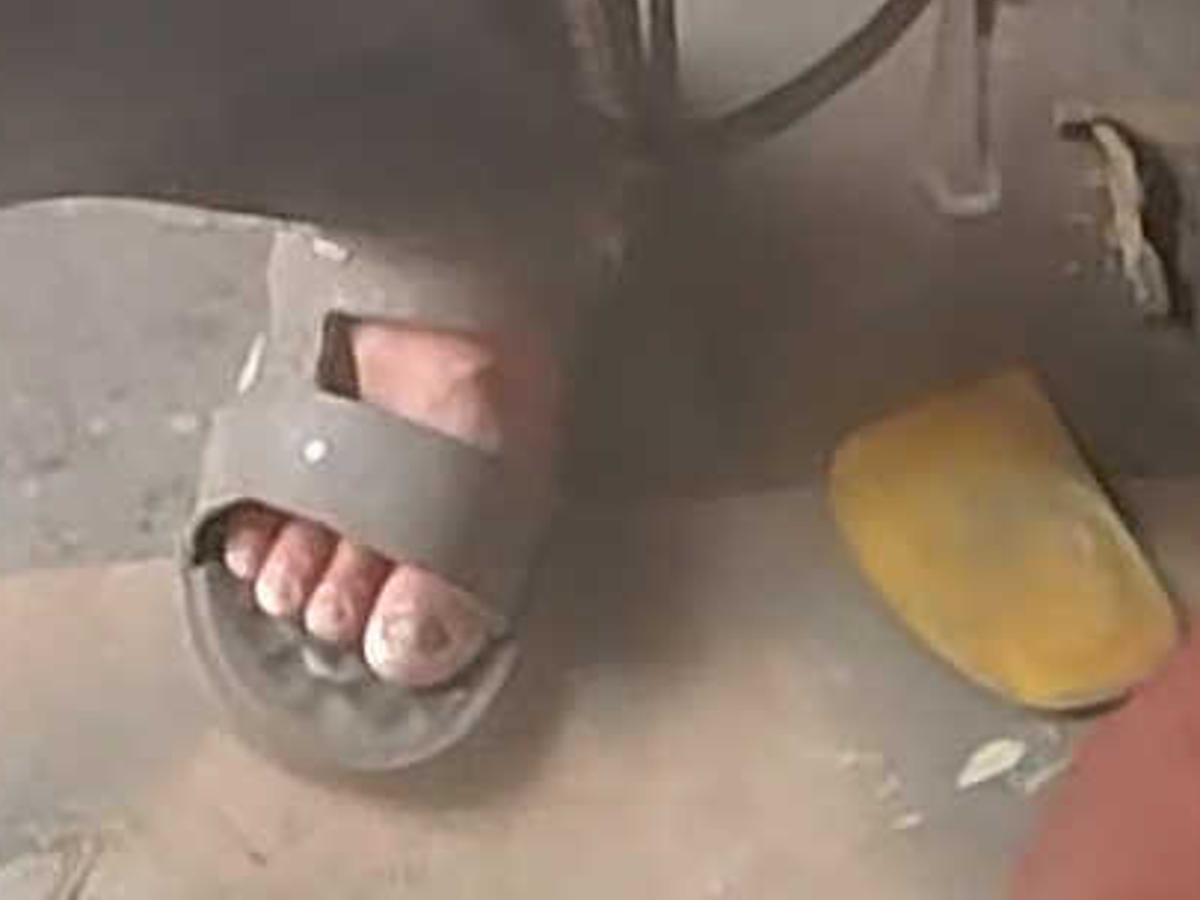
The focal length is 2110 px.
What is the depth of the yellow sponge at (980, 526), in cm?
56.7
